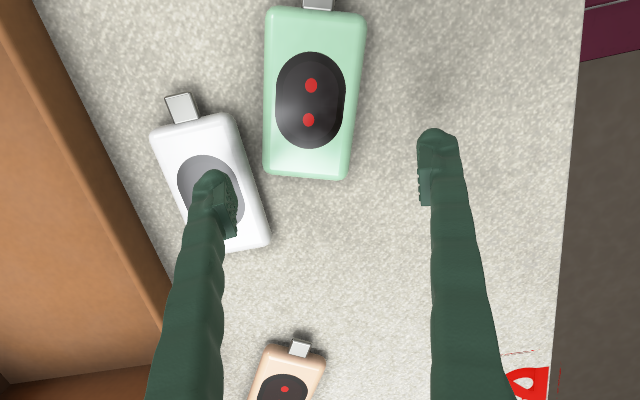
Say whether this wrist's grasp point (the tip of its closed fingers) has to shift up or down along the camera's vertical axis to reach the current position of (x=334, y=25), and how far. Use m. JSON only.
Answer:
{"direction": "up", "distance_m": 0.072}

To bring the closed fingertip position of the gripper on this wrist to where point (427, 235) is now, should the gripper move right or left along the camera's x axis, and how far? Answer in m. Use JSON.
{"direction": "right", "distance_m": 0.074}

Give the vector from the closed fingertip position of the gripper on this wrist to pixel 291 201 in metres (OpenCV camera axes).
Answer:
(-0.021, 0.017, 0.046)

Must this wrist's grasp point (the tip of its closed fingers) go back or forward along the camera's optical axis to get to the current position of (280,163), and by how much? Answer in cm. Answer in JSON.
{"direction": "forward", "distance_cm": 2.0}

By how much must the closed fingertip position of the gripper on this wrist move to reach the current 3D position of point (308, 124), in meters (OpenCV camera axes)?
(-0.008, -0.027, 0.010)

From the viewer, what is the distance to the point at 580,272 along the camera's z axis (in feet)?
3.685

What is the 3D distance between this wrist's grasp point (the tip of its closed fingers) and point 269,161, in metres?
0.038

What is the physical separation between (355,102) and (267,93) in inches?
1.93

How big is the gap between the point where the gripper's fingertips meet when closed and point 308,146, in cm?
2.3

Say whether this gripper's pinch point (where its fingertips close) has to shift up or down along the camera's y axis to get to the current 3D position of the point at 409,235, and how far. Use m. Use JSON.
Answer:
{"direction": "down", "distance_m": 0.041}

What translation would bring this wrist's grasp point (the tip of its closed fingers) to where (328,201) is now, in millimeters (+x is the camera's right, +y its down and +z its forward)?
(4, 17, 45)

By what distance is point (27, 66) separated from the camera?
164 mm

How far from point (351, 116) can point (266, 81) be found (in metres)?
0.050

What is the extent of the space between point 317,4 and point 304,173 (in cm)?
8.9

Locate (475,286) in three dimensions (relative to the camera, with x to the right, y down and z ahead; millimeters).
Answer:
(36, 20, 75)

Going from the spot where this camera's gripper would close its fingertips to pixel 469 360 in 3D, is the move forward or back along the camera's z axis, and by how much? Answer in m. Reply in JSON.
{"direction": "back", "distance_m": 0.114}

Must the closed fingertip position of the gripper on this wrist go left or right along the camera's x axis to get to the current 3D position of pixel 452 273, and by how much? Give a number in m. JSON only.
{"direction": "right", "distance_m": 0.031}

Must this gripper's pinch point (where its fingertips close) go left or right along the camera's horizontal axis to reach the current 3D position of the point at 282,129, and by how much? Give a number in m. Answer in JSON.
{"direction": "left", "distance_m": 0.023}

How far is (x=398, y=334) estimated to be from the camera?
0.264 metres

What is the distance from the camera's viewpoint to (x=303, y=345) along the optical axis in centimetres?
25.8
